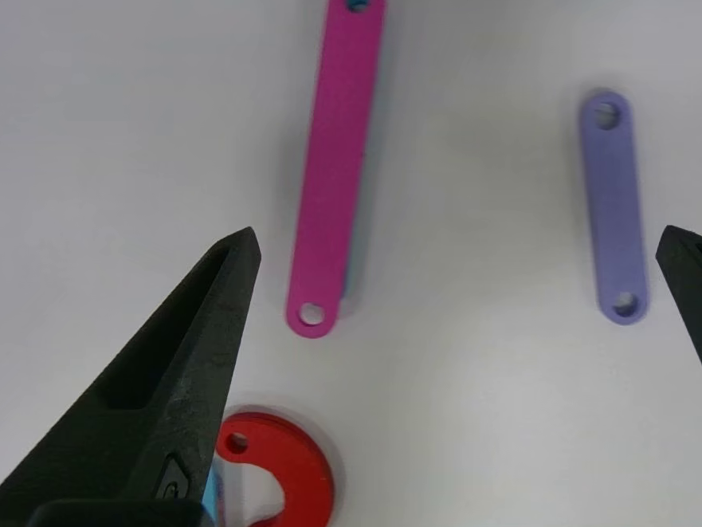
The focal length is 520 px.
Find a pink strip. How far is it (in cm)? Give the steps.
Location: (352, 33)
Edges: (308, 155), (361, 162)
Apparent size = √((361 - 308)² + (162 - 155)²) = 53 px
True size ≈ 1.9 cm
Distance from the camera = focal length · true size / apparent size = 520 · 1.9 / 53 = 18.6 cm
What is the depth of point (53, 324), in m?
0.214
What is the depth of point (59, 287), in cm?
21.1
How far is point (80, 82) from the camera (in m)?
0.198
